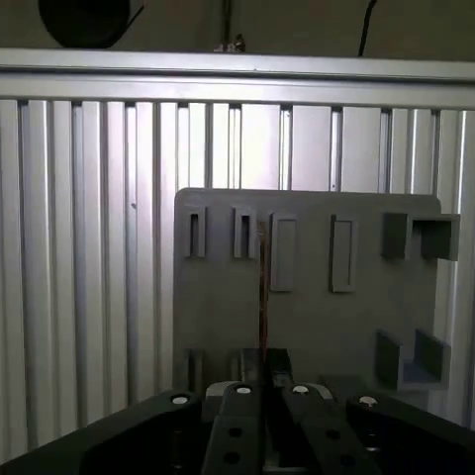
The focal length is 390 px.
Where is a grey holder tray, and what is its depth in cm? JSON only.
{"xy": [353, 257], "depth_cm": 29.2}
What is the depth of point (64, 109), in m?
0.29
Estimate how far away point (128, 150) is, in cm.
29.6
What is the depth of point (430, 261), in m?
0.30
